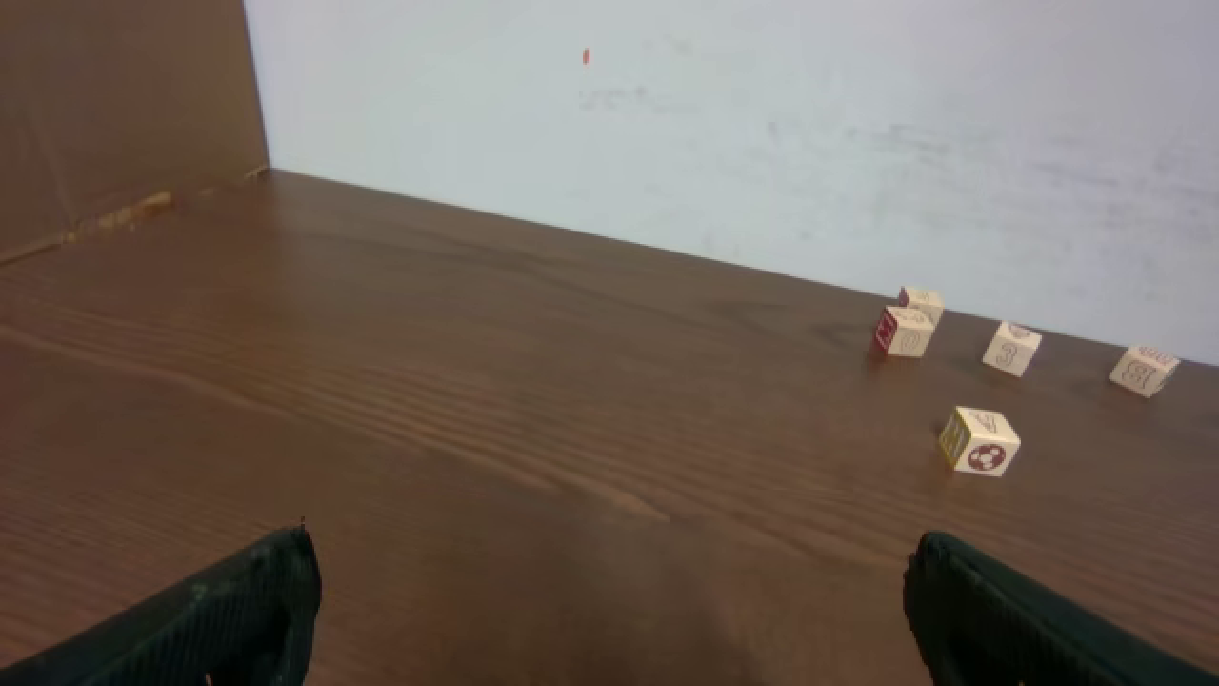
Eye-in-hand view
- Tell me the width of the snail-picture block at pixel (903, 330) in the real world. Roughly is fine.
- 0.04 m.
